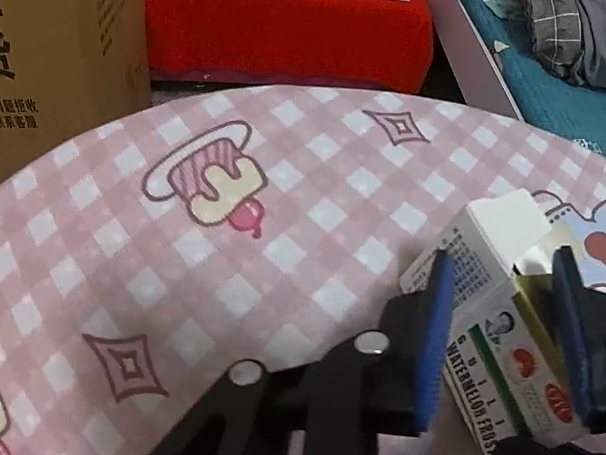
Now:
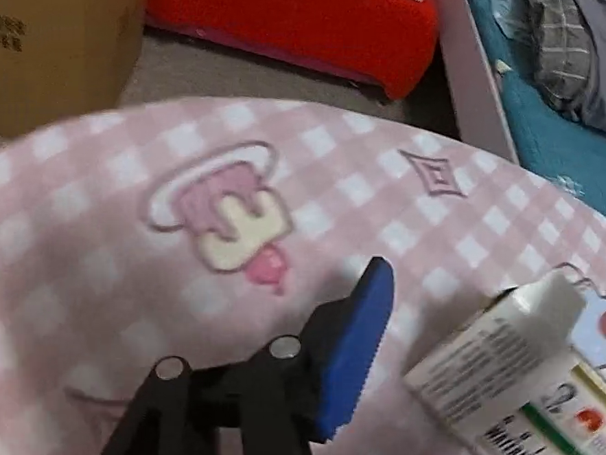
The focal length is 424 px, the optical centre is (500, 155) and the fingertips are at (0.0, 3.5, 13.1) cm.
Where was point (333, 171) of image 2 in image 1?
[301, 135]
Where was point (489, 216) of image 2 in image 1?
[455, 156]
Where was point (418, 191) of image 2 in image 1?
[382, 142]
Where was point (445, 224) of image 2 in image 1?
[409, 166]
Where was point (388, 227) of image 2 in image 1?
[354, 174]
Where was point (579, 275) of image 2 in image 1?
[558, 201]
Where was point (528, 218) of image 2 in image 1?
[497, 154]
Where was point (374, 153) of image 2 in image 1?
[339, 116]
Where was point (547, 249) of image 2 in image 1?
[520, 180]
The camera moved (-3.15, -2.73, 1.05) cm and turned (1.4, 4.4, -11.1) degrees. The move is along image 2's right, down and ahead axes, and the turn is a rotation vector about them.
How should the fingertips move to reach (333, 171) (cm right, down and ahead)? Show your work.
Match in image 1: (301, 135)
Lens distortion: too large to triangulate
Depth ≈ 14.6 cm
Right of the camera ≈ -6.1 cm
Down from the camera ≈ 0.6 cm
From the fingertips = (right, down, depth) − fingertips = (-6.1, 0.6, 14.6) − (0.0, 3.5, 13.1) = (-6.1, -2.9, 1.5) cm
Between the fingers? no
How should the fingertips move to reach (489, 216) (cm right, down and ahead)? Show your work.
Match in image 1: (455, 156)
Lens distortion: small
Without the rotation = (455, 156) rotated by (-1.4, -4.4, 11.1) degrees = (422, 154)
Disparity in x = 422 − 489 = -67 px
Pixels from centre = 422 − 500 = -78 px
Depth = (focal length × move right − pixels from centre × move ahead) ÷ disparity = (424 × (-3.15) − (-78) × 1.05) ÷ (-67) = (-1335.6 − (-81.9)) ÷ (-67) = -1253.7 ÷ (-67) = 18.7 cm
Right of the camera = (x − centre x) × depth ÷ focal length = (489 − 500) × 18.7 ÷ 424 = -0.5 cm
Down from the camera = (y − centre y) × depth ÷ focal length = (216 − 155) × 18.7 ÷ 424 = 2.7 cm
From the fingertips = (right, down, depth) − fingertips = (-0.5, 2.7, 18.7) − (0.0, 3.5, 13.1) = (-0.5, -0.8, 5.6) cm
Between the fingers? no
